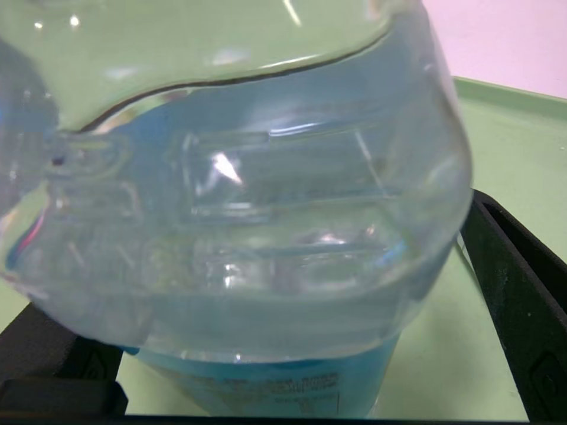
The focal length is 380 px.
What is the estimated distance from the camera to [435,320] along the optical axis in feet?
0.51

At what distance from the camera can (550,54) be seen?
26.4 centimetres

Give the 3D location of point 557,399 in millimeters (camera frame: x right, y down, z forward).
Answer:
(51, 35, 72)

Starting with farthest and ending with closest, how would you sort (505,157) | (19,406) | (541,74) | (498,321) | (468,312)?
1. (541,74)
2. (505,157)
3. (468,312)
4. (498,321)
5. (19,406)

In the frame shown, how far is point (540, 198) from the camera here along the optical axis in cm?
18.7

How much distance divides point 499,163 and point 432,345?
110mm

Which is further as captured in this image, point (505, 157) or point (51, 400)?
point (505, 157)

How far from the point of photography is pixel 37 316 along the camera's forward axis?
71 millimetres

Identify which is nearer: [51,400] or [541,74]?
[51,400]

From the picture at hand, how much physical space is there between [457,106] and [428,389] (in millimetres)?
158

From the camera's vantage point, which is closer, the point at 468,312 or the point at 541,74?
the point at 468,312

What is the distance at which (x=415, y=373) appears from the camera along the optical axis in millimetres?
144

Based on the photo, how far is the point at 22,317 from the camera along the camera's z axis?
0.232 ft

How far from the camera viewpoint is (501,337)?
0.09 metres

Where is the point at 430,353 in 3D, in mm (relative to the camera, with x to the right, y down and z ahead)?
(56, 54, 148)

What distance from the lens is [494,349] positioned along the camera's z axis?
146 millimetres

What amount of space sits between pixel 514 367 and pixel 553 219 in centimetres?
12.2

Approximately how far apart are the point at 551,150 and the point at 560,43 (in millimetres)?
118

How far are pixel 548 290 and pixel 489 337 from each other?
0.08 metres

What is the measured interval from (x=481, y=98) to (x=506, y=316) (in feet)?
0.59

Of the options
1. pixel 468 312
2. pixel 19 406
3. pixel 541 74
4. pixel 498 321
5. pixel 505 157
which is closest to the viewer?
pixel 19 406

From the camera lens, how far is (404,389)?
0.14 meters

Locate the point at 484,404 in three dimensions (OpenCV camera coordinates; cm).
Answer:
(7.1, 6.7, 13.5)
